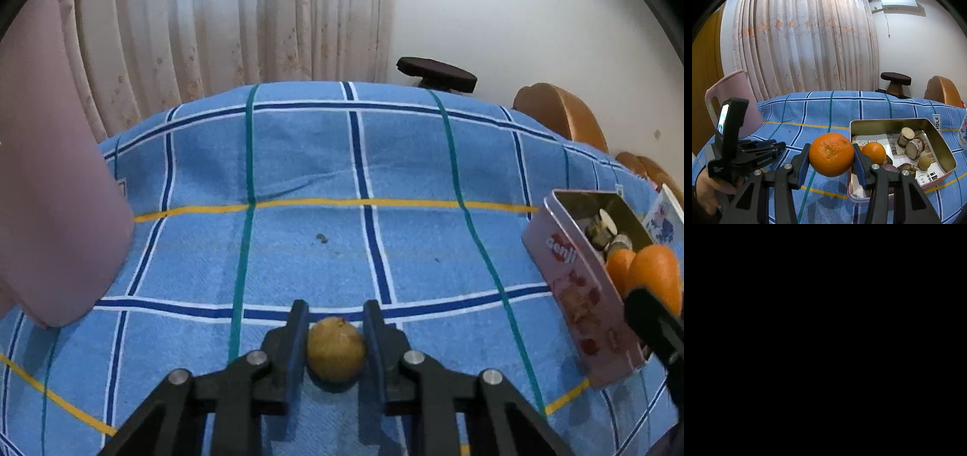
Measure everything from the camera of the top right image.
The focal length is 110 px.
Q1. How far is the large round orange fruit seen at <832, 154> from me, looking through this camera, in centimeters? Return JSON.
A1. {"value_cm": 9.0}

Q2. Which one is closer to the lens, the surface at <889, 39> or the smaller orange fruit seen at <874, 152>, in this image? Return JSON.
A2. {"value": "smaller orange fruit seen at <874, 152>"}

Q3. Depth of the surface at <794, 144> from the viewer, in centimeters? Return JSON.
A3. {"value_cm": 23.5}

Q4. Has the surface at <829, 74> got more than 50 centimeters of space between it and the camera? Return JSON.
A4. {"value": true}

Q5. Which one's nearer, the surface at <911, 168> or the surface at <798, 130>? Return JSON.
A5. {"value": "surface at <911, 168>"}

